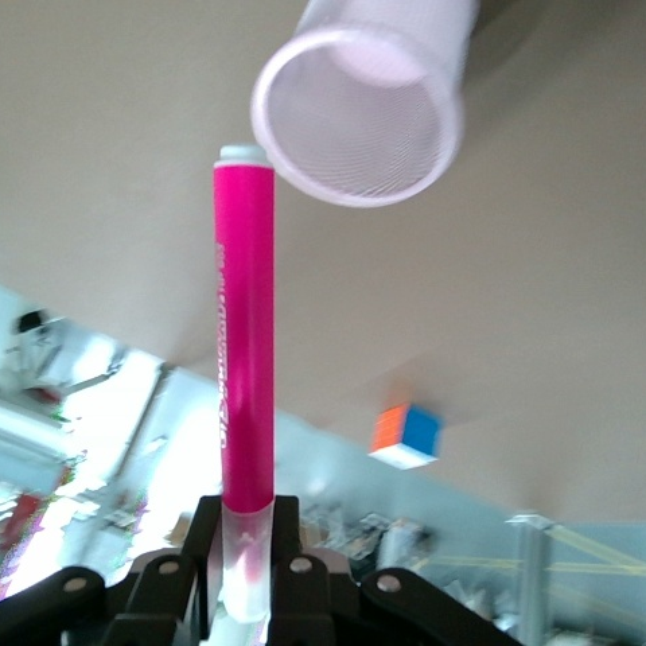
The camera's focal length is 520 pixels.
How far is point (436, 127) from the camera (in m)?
0.246
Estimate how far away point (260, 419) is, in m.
0.130
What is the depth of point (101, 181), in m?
0.461
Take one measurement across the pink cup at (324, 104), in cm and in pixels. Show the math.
Actual size ≈ 8.8 cm
Opposite edges: (250, 104), (460, 104)
Apparent size = 460 − 250 = 210 px
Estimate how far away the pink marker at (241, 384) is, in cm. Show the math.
Actual size ≈ 1.4 cm
Opposite edges: (218, 384), (273, 384)
Apparent size = 273 − 218 = 55 px
Distance from the camera = focal length × actual size ÷ apparent size = 520 × 1.4 ÷ 55 = 13.2 cm
